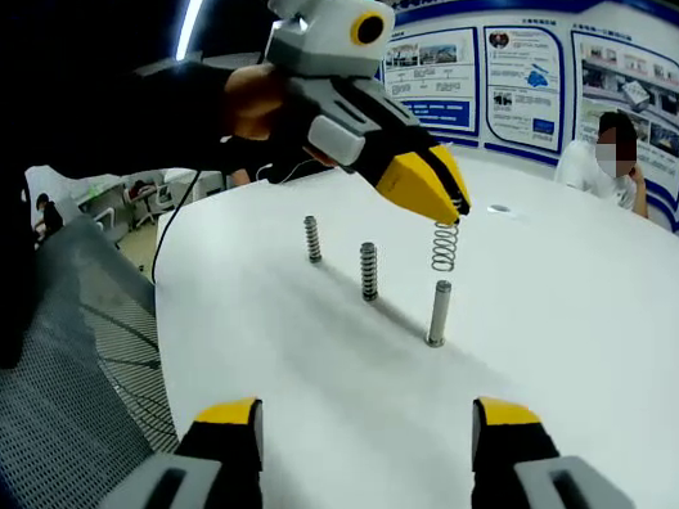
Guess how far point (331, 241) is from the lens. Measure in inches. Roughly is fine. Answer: 15
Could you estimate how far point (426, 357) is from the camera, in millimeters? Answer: 192
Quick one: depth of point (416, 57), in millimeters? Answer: 2096
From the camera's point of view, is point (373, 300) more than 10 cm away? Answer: Yes
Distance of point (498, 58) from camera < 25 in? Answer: No
